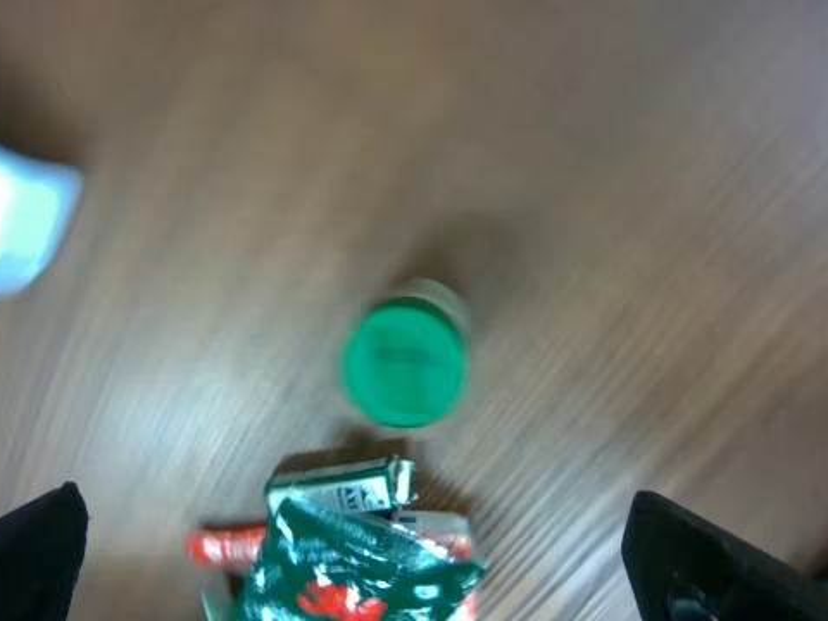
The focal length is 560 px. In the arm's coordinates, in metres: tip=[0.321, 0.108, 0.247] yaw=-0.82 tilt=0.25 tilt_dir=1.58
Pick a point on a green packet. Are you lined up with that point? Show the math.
Green packet: pixel (347, 568)
Spot straight below the gripper: (438, 257)
Offset right in the picture ≈ -0.048 m
Offset up in the picture ≈ -0.199 m
Picture right, in the arm's axes = (cos(yaw), sin(yaw)) = (cos(-0.82), sin(-0.82)) = (0.682, -0.731)
Picture up, in the arm's axes = (-sin(yaw), cos(yaw)) = (0.731, 0.682)
Move = offset right * picture right + offset up * picture up = -0.048 * (0.682, -0.731) + (-0.199) * (0.731, 0.682) = (-0.178, -0.101) m
Target = tip + move = (0.321, 0.108) + (-0.178, -0.101) = (0.143, 0.007) m
Length of the move = sqrt((-0.178)^2 + (-0.101)^2) = 0.205 m
Lined up (within 0.02 m)? 0.205 >= 0.02, so no
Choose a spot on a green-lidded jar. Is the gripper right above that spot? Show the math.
Green-lidded jar: pixel (407, 356)
Spot straight below the gripper: (438, 257)
Offset right in the picture ≈ -0.009 m
Offset up in the picture ≈ -0.035 m
Picture right, in the arm's axes = (cos(yaw), sin(yaw)) = (cos(-0.82), sin(-0.82)) = (0.682, -0.731)
Picture up, in the arm's axes = (-sin(yaw), cos(yaw)) = (0.731, 0.682)
Move = offset right * picture right + offset up * picture up = -0.009 * (0.682, -0.731) + (-0.035) * (0.731, 0.682) = (-0.032, -0.017) m
Target = tip + move = (0.321, 0.108) + (-0.032, -0.017) = (0.289, 0.091) m
Length of the move = sqrt((-0.032)^2 + (-0.017)^2) = 0.036 m
Lined up (within 0.02 m)? 0.036 >= 0.02, so no
